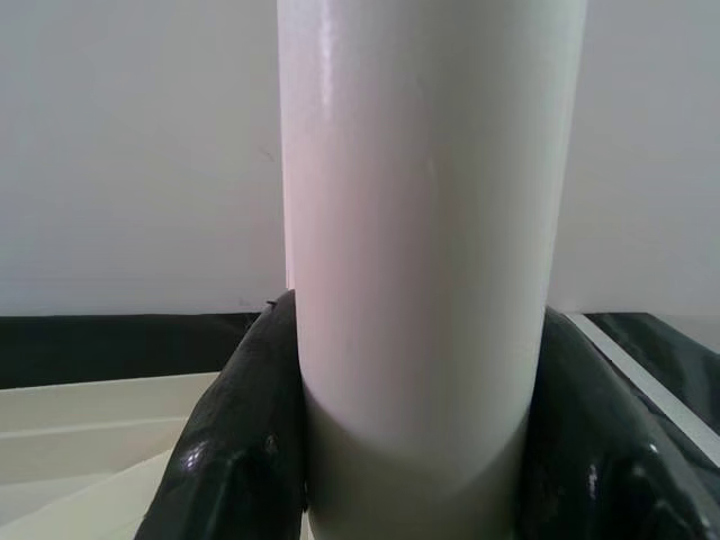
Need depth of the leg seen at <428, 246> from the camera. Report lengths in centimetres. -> 5.5 cm
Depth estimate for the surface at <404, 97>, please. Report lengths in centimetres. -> 5.3 cm
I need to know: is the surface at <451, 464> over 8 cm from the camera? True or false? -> false
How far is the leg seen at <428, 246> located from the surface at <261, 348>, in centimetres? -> 2.9 cm
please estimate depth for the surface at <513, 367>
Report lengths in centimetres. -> 6.1 cm
